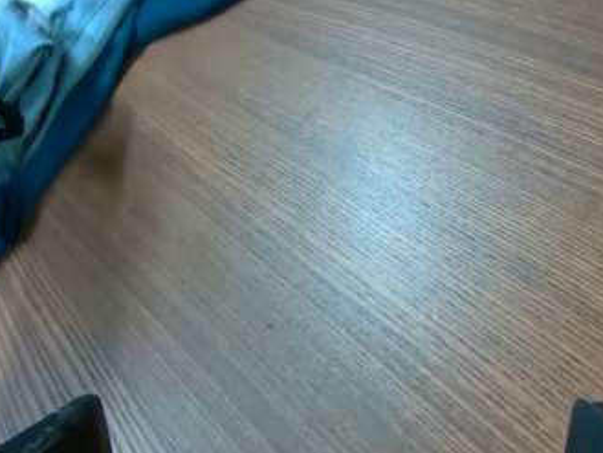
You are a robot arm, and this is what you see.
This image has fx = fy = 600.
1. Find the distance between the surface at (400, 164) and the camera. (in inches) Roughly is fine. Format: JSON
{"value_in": 12}
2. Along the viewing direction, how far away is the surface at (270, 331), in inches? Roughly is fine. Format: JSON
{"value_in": 12}
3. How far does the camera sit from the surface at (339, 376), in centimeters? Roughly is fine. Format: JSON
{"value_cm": 28}
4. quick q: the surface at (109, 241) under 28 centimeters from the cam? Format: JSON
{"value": false}
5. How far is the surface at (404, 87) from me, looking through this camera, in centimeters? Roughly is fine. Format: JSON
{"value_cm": 32}
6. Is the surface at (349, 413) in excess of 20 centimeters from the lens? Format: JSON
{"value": true}
